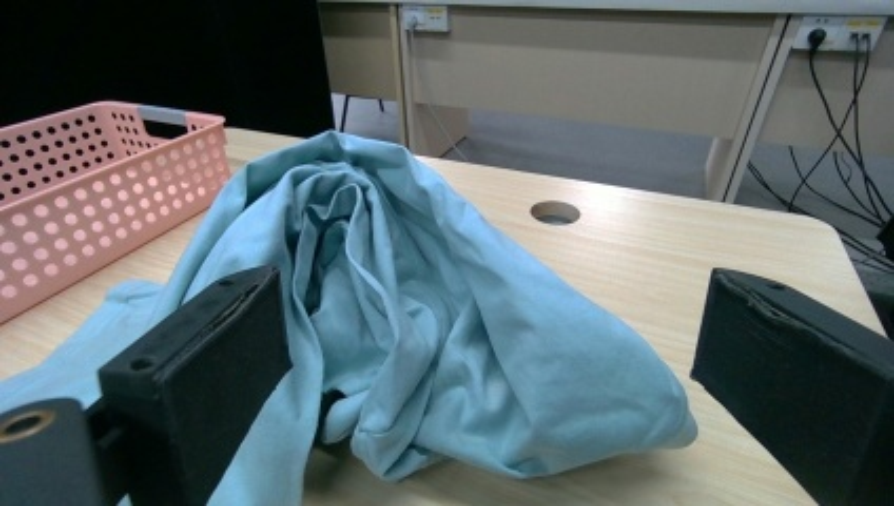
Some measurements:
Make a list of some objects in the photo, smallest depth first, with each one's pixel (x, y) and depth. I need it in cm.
- light blue cloth: [441, 336], 25.6 cm
- pink plastic basket: [83, 188], 37.2 cm
- white power outlet: [840, 30], 117.0 cm
- black power plug: [814, 39], 119.9 cm

